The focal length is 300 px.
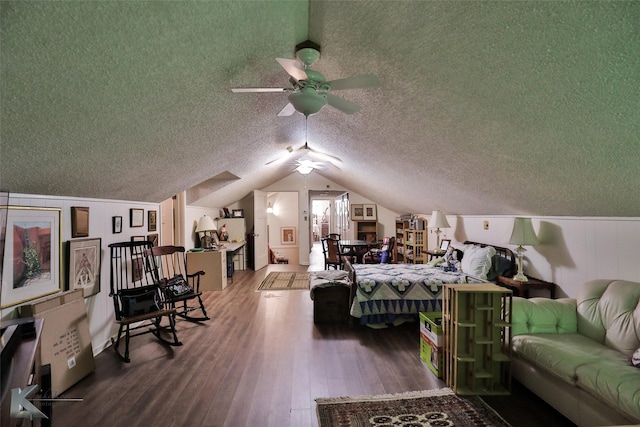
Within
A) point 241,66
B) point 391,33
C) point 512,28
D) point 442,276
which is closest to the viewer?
point 512,28

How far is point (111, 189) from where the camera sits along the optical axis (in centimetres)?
304

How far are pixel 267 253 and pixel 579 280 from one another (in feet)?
21.5

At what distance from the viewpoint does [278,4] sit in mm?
1694

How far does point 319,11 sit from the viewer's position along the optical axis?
70.2 inches

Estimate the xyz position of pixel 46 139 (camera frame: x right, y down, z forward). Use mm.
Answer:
(-1660, -449, 1822)

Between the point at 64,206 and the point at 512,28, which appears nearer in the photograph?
the point at 512,28

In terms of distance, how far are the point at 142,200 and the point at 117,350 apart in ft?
5.94

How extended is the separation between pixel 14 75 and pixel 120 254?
8.12 ft

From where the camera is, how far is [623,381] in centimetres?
163

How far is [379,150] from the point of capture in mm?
3873

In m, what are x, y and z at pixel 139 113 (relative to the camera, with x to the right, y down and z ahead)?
(-1.23, -0.68, 2.04)

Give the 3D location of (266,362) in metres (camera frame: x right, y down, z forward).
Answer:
(-0.51, 1.41, 2.85)

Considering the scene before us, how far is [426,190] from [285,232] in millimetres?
5967

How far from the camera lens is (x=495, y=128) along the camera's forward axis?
2219 mm

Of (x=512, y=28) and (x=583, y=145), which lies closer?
(x=512, y=28)

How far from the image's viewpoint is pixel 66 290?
265cm

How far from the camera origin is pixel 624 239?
2.49 meters

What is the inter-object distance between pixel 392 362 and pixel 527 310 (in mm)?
1252

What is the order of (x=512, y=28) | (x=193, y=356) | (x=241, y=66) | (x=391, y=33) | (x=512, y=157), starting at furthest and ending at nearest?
(x=193, y=356) → (x=512, y=157) → (x=241, y=66) → (x=391, y=33) → (x=512, y=28)

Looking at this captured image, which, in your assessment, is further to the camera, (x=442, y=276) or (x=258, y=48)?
(x=442, y=276)

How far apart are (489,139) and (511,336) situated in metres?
1.59

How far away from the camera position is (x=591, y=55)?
4.55 ft
